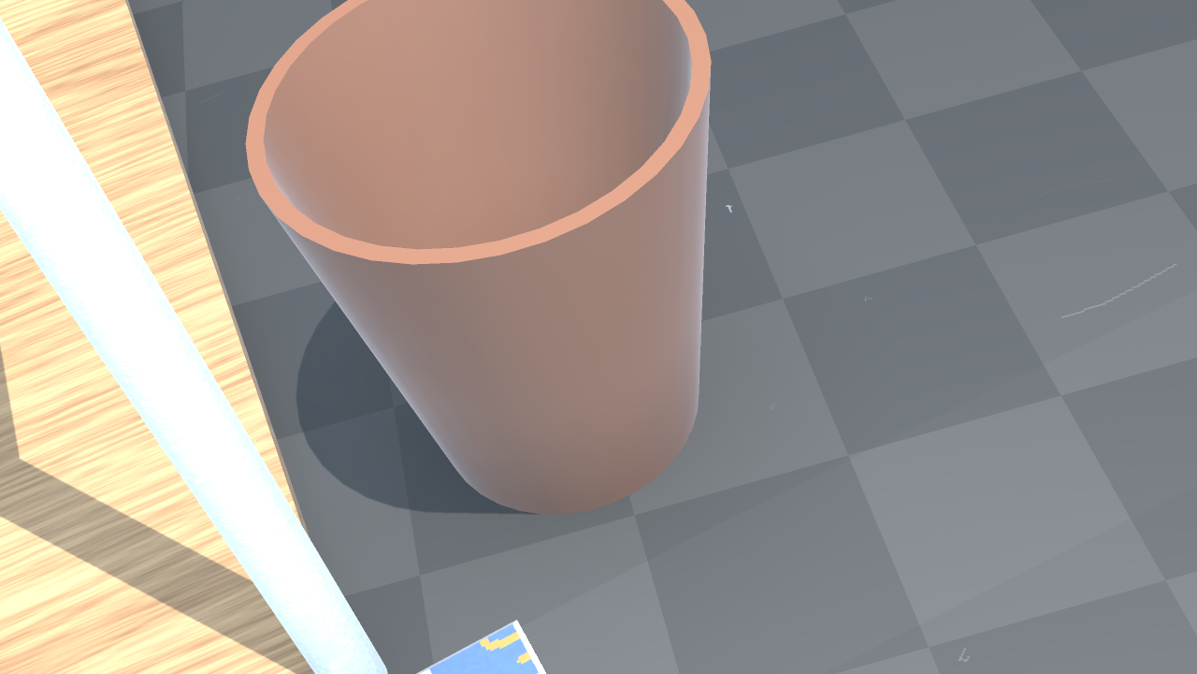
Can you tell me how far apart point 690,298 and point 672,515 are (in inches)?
1.86

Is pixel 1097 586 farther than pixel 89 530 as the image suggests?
No

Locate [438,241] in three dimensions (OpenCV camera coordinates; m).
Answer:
(-0.032, -0.019, 0.287)

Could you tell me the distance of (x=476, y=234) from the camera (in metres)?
0.292

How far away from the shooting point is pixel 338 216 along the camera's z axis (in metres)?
0.258

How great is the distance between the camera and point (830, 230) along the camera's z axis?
31.5 cm

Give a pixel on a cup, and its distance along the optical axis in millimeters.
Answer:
[495, 153], 282 millimeters

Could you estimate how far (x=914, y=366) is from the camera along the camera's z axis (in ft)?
0.945

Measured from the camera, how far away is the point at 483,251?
20.9 centimetres

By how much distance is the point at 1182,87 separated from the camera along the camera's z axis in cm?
32.6

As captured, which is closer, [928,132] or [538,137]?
[538,137]

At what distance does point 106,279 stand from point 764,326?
15.9 centimetres

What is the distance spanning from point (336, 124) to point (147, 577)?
9.6 centimetres

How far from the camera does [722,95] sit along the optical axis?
1.149 feet

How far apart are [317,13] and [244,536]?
223 mm

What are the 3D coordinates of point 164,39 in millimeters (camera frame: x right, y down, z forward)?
(-123, -84, 405)

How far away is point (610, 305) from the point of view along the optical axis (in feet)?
0.747

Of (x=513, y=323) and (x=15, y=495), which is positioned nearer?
(x=513, y=323)
